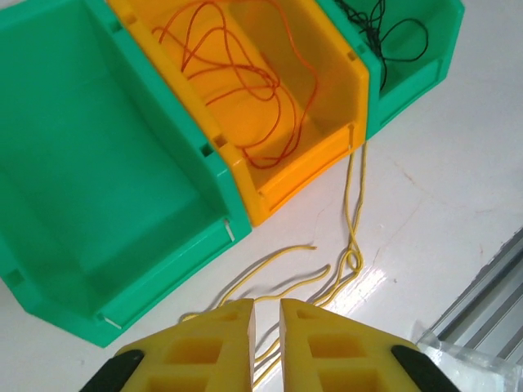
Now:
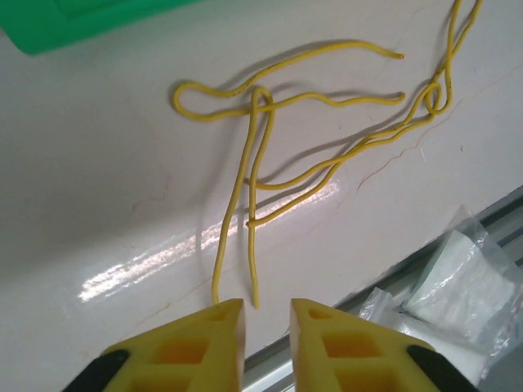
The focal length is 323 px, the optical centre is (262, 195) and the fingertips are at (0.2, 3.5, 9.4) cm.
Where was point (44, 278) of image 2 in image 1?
out of view
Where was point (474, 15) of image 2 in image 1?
[362, 198]
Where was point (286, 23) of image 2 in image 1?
[236, 258]
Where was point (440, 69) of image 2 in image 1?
[350, 240]
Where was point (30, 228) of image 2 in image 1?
out of view
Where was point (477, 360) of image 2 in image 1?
out of view
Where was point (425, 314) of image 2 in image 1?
out of view
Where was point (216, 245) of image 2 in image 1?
out of view
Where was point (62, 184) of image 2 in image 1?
out of view
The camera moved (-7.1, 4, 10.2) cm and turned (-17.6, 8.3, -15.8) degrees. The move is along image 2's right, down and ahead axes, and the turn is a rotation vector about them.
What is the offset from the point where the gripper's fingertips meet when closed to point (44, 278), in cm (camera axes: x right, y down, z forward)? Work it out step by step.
Same point in image 1: out of view, so can't triangulate
Estimated depth ≈ 12.9 cm
Right of the camera = (x - centre x) * depth / focal length = (44 - 262) * 12.9 / 323 = -8.7 cm
Down from the camera = (y - centre y) * depth / focal length = (278 - 195) * 12.9 / 323 = 3.3 cm
From the fingertips = (right, down, depth) - fingertips = (-8.7, 3.3, 12.9) - (0.2, 3.5, 9.4) = (-8.9, -0.2, 3.5) cm
Would closing now pinch that exact spot? no
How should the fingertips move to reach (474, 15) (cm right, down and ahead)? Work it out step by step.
Same point in image 1: (362, 198)
Lens distortion: small
Corrected for the turn = (362, 198) rotated by (17.6, -8.3, 15.8) degrees = (324, 120)
Disparity in x = 324 - 474 = -150 px
Pixels from centre = 324 - 262 = 62 px
Depth = (focal length * move right - pixels from centre * move ahead) / disparity = (323 * (-7.1) - 62 * 10.2) / (-150) = (-2293.3 - 632.4) / (-150) = -2925.7 / (-150) = 19.5 cm
Right of the camera ≈ 13.0 cm
Down from the camera ≈ -11.0 cm
From the fingertips = (right, down, depth) - fingertips = (13.0, -11.0, 19.5) - (0.2, 3.5, 9.4) = (12.8, -14.5, 10.1) cm
Would closing now pinch that exact spot? no
